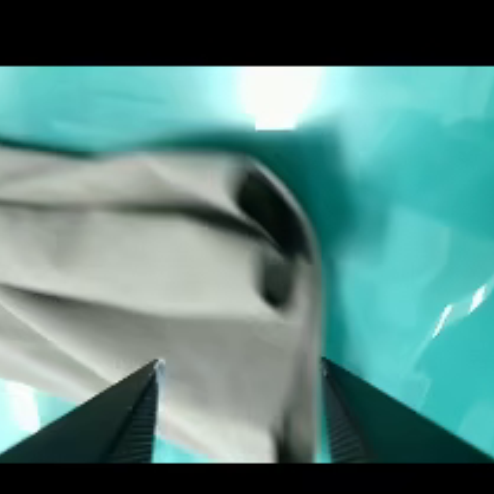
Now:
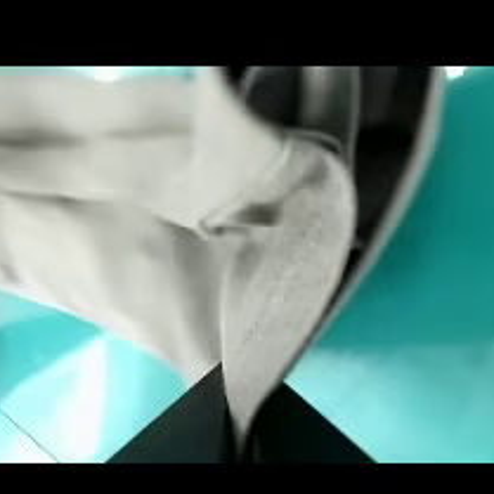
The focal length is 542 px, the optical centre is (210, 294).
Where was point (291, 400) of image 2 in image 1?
on the gripper
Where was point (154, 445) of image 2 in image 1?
on the gripper
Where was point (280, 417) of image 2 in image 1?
on the gripper
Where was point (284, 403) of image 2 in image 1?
on the gripper
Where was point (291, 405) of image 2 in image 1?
on the gripper
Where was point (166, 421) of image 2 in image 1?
on the gripper
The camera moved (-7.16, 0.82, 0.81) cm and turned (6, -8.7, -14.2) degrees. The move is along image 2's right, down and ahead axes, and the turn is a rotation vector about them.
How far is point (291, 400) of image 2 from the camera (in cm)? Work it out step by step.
Same point in image 1: it moves with the camera, so can't triangulate
Depth: about 13.5 cm
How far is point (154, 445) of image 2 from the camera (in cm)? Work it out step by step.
Same point in image 1: it moves with the camera, so can't triangulate
Depth: about 10.9 cm
